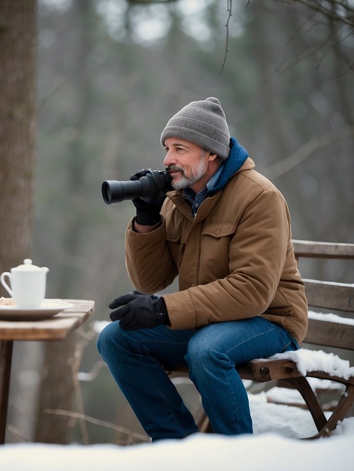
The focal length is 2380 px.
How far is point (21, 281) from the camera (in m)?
6.03
